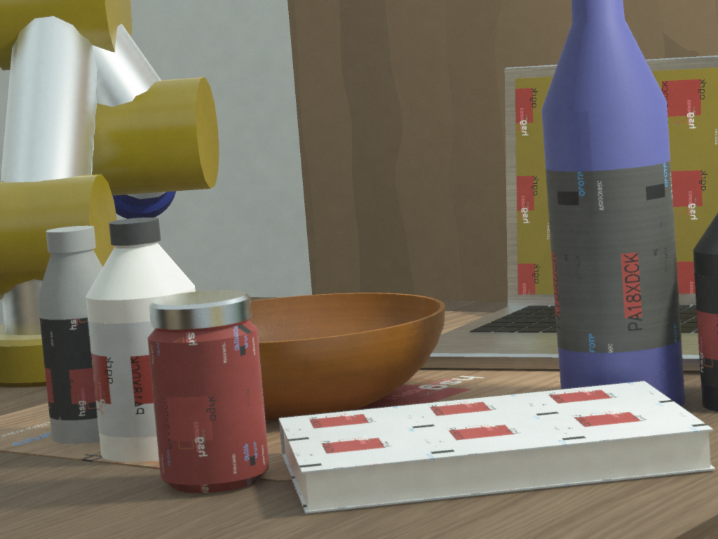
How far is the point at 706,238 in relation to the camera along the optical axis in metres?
1.330

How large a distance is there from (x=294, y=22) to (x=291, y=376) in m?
0.787

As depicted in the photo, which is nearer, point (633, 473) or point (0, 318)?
point (633, 473)

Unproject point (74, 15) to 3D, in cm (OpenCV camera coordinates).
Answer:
(-21.7, -19.4, 169.7)

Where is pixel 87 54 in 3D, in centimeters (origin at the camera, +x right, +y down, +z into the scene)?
(-20.8, -16.5, 170.0)

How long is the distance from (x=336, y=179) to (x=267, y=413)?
2.345ft

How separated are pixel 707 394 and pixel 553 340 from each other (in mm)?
226

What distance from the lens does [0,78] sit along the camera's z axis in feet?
13.092

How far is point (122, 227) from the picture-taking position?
4.323 ft

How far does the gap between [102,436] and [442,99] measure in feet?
2.469

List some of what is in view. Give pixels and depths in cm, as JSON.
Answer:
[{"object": "bottle", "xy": [69, 334], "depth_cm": 137.7}, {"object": "bowl", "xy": [341, 358], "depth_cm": 135.4}]

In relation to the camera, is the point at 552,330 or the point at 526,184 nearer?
the point at 552,330

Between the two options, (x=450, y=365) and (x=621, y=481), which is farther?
(x=450, y=365)

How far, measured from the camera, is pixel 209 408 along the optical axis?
3.971 ft

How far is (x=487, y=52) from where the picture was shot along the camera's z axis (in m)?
1.969

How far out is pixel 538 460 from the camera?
1.169m

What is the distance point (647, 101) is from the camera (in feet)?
4.337

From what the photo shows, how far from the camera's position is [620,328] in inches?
52.39
